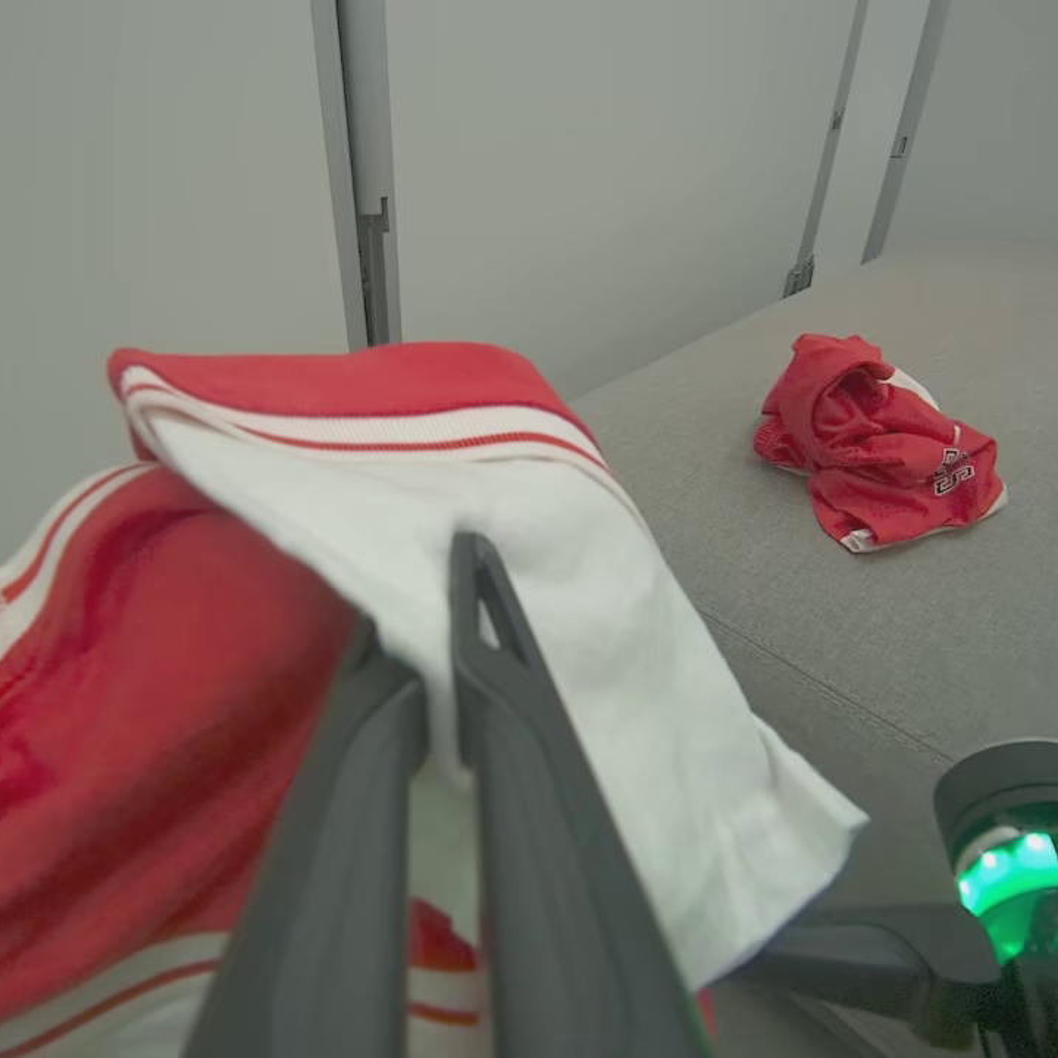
true width of the lettered red garment located at x=901, y=465: 0.149 m.
camera depth of the lettered red garment located at x=901, y=465: 0.448 m.
